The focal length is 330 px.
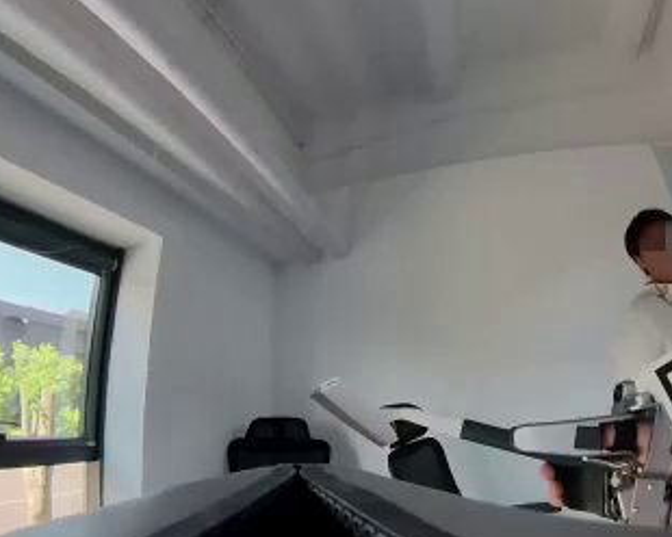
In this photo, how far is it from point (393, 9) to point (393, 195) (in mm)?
1198

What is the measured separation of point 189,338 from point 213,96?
1.003 metres

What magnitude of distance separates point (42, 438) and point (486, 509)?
1525 mm

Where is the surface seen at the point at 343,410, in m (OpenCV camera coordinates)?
(0.009, 0.134, 0.294)

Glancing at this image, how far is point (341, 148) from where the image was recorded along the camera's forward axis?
2478mm

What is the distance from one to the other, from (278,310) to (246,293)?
1.163 ft

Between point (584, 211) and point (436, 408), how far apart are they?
1.398 meters

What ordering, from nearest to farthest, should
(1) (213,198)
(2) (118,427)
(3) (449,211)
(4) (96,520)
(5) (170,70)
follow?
(4) (96,520) < (5) (170,70) < (2) (118,427) < (1) (213,198) < (3) (449,211)

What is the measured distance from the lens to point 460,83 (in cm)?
229.0

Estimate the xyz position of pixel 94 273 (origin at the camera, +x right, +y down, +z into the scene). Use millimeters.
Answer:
(-1086, 4, 1256)

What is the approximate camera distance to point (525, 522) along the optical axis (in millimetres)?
60

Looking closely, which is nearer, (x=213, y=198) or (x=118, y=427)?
(x=118, y=427)

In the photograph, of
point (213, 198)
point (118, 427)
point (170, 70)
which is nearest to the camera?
point (170, 70)

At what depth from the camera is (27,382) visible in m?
0.904

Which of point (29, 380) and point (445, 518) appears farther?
point (29, 380)

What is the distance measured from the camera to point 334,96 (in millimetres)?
2468

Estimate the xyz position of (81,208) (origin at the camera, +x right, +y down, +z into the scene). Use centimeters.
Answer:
(-92.3, -24.3, 99.9)

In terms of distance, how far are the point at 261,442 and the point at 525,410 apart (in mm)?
1367

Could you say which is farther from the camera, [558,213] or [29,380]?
[558,213]

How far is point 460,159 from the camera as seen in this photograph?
2.086 m

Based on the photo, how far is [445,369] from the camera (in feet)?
5.578

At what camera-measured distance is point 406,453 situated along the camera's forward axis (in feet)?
4.127

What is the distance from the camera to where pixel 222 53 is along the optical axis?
180.3cm
